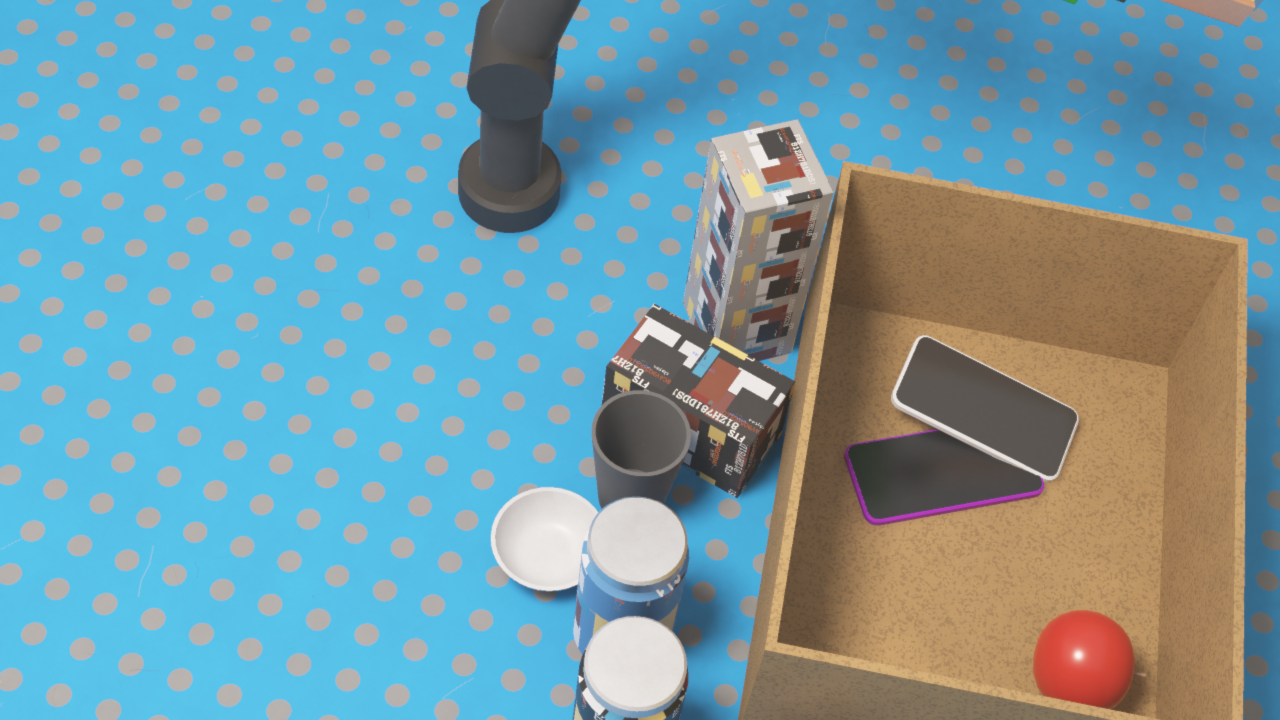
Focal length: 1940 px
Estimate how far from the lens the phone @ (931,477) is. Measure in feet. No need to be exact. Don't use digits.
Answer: five feet
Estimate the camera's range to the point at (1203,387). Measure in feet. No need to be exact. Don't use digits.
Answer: five feet
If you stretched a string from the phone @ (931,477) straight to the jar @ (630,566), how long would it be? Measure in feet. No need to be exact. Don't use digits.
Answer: one foot
